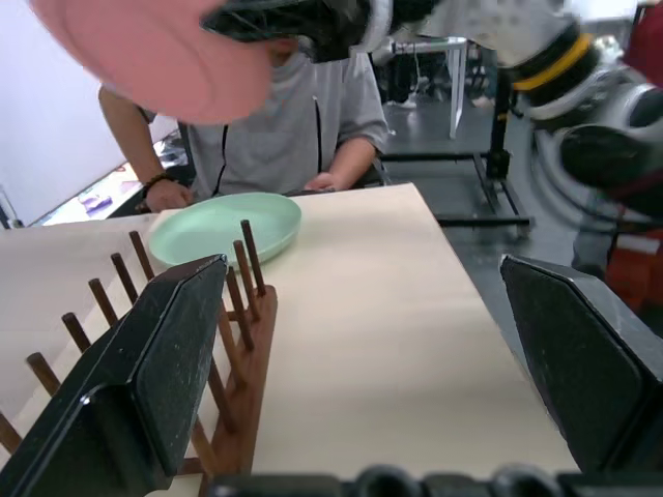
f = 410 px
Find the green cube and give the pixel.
I can't answer that: there isn't a green cube in the photo.
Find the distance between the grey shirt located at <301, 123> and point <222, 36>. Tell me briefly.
66.9 cm
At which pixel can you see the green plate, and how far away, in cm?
<223, 227>, 55.4 cm
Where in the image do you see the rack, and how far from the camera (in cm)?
<248, 396>, 28.9 cm
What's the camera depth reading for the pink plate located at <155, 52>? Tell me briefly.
27.0 cm or so.
